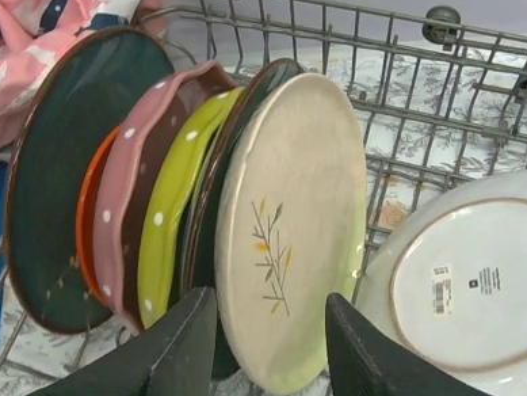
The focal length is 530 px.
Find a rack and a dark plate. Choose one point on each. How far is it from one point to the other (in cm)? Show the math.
Rack: at (461, 105), depth ~ 50.5 cm
Dark plate: at (99, 79), depth ~ 31.9 cm
Offset across the image ~ 28.6 cm
Depth offset = 50.5 - 31.9 = 18.6 cm
Total distance = sqrt(offset across the image**2 + depth offset**2) = sqrt(28.6**2 + 18.6**2) = 34.1 cm
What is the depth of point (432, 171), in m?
0.47
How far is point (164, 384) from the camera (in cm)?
8.8
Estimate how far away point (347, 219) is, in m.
0.42
